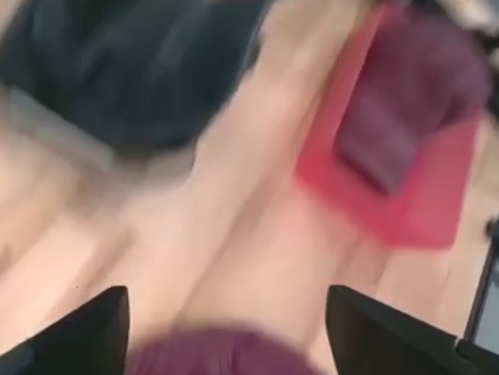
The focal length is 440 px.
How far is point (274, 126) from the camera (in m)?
0.496
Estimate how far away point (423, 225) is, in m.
0.507
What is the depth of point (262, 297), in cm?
44.5
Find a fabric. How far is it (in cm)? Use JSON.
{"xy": [424, 85], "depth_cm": 43.7}
